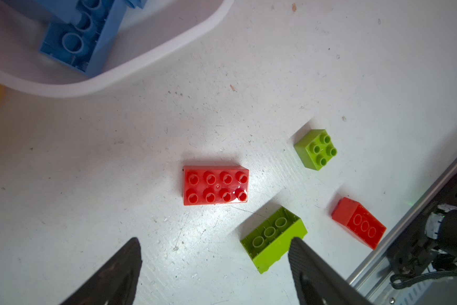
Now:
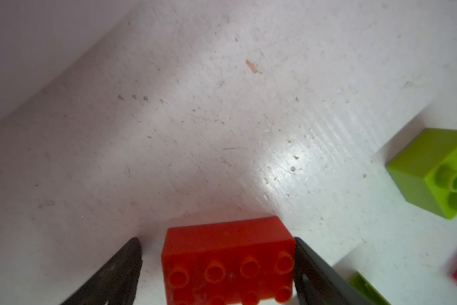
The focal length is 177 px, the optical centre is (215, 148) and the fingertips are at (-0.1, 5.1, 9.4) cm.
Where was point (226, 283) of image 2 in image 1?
[215, 187]
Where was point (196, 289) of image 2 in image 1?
[201, 188]
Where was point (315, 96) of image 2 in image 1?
[260, 106]
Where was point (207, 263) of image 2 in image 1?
[208, 173]
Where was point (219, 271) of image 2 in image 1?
[213, 178]
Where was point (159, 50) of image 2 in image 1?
[191, 73]
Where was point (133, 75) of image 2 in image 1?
[177, 82]
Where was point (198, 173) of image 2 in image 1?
[202, 136]
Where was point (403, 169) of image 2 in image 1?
[299, 146]
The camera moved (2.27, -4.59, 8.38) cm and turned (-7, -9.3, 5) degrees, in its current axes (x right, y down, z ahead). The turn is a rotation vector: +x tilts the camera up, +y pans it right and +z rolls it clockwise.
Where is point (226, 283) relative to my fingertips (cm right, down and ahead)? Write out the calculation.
In image 1: (215, 187)
Lens distortion: small
Corrected for the turn = (215, 187) rotated by (7, 9.3, -5) degrees = (246, 164)
Parallax in y = 164 - 283 = -119 px
Pixels from centre = 164 - 148 = 16 px
Depth = (focal length × move down - pixels from centre × move ahead) / parallax = (177 × (-4.59) - 16 × 8.38) / (-119) = (-812.43 - 134.08) / (-119) = -946.51 / (-119) = 8.0 cm
Right of the camera ≈ 0.5 cm
Down from the camera ≈ 5.7 cm
From the fingertips = (right, down, depth) - fingertips = (0.5, 5.7, 8.0) - (-0.1, 5.1, 9.4) = (0.6, 0.6, -1.4) cm
Between the fingers? yes
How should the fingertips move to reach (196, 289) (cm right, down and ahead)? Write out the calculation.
In image 1: (201, 188)
Lens distortion: small
Corrected for the turn = (201, 188) rotated by (7, 9.3, -5) degrees = (232, 166)
Parallax in y = 166 - 289 = -123 px
Pixels from centre = 166 - 148 = 18 px
Depth = (focal length × move down - pixels from centre × move ahead) / parallax = (177 × (-4.59) - 18 × 8.38) / (-123) = (-812.43 - 150.84) / (-123) = -963.27 / (-123) = 7.8 cm
Right of the camera ≈ -0.8 cm
Down from the camera ≈ 5.8 cm
From the fingertips = (right, down, depth) - fingertips = (-0.8, 5.8, 7.8) - (-0.1, 5.1, 9.4) = (-0.7, 0.7, -1.6) cm
Between the fingers? yes
